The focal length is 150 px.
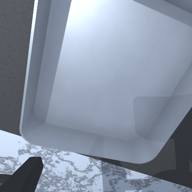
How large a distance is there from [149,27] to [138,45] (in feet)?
0.080

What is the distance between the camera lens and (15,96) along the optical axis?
0.753 ft

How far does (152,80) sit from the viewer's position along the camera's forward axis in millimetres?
216

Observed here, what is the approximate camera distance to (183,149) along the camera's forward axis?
11.50 inches

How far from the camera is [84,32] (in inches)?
7.30

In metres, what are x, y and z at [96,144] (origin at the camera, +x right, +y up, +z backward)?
(0.001, -0.078, -0.242)

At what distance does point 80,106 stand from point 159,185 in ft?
0.940

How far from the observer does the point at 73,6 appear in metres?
0.172

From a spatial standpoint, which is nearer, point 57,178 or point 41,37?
point 41,37

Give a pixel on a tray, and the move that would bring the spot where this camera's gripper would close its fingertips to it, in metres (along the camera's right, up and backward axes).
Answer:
[118, 73], offset (0.014, 0.078, -0.109)

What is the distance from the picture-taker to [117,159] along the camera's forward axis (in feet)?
0.752

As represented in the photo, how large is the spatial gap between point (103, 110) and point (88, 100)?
30 mm

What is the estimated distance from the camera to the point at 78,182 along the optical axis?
33.5 centimetres

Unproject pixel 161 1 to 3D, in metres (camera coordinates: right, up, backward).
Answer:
(0.076, 0.110, -0.169)

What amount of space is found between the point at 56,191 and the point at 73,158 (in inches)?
4.59

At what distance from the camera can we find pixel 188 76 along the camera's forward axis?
7.98 inches
